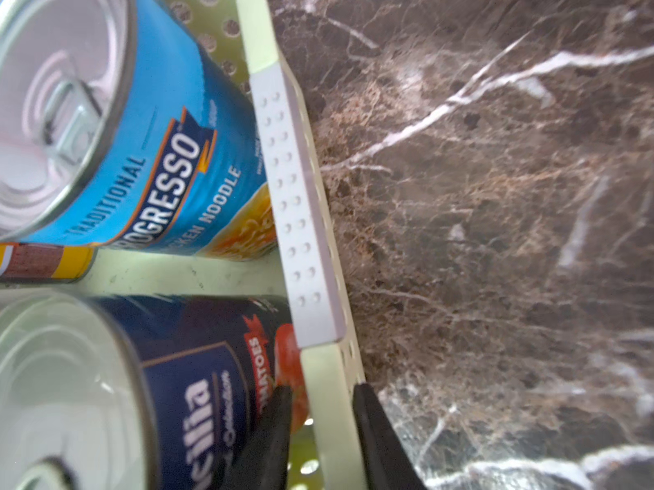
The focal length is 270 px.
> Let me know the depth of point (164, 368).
6.3cm
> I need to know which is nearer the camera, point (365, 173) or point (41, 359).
point (41, 359)
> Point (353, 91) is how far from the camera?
16.9cm
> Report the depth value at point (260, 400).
8.8cm
